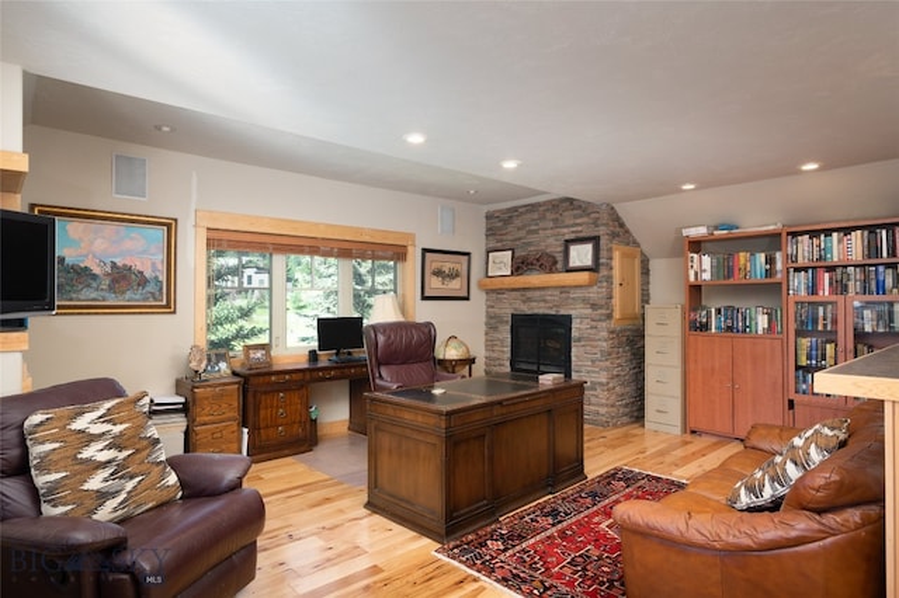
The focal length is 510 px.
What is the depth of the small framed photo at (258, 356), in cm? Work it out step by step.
Edge pixels: (243, 355), (271, 355)
True span ≈ 25.7 cm
Span in the image = 271 − 243 = 28 px
Depth = focal length × true span ÷ span in the image = 510 × 25.7 ÷ 28 = 468.1 cm
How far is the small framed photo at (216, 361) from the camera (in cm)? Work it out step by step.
Edge pixels: (216, 348), (216, 377)
True span ≈ 24.3 cm
Span in the image = 377 − 348 = 29 px
Depth = focal length × true span ÷ span in the image = 510 × 24.3 ÷ 29 = 427.3 cm
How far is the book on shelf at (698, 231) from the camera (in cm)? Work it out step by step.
Edge pixels: (681, 233), (715, 229)
True span ≈ 35.5 cm
Span in the image = √((715 − 681)² + (233 − 229)²) = 34 px
Depth = focal length × true span ÷ span in the image = 510 × 35.5 ÷ 34 = 532.5 cm
